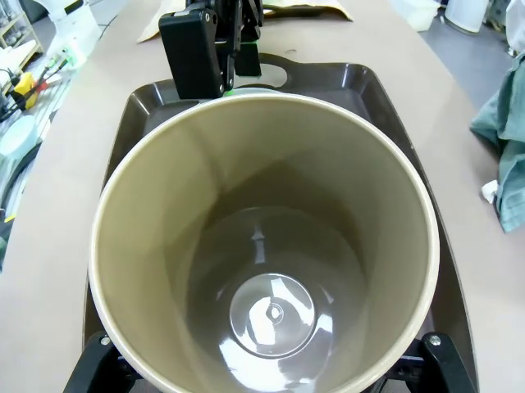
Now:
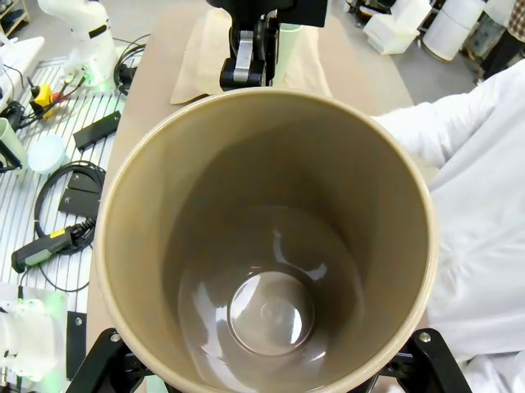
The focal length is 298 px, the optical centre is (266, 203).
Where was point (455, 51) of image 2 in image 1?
[479, 22]
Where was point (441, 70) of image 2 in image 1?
[470, 43]
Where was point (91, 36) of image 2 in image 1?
[67, 12]
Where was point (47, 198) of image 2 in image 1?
[16, 185]
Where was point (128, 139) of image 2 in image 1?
[82, 84]
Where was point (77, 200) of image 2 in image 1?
hidden
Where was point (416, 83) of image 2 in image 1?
[448, 57]
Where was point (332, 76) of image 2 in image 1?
out of view
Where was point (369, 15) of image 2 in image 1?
out of view
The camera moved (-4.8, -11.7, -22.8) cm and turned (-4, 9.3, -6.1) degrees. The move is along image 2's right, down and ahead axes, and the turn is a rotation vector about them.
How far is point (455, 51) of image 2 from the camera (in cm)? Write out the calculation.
Match in image 1: (479, 22)
Lens distortion: too large to triangulate
Depth ~ 242.6 cm
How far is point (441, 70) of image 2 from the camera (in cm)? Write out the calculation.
Match in image 1: (470, 43)
Lens distortion: too large to triangulate
Depth ~ 246.0 cm
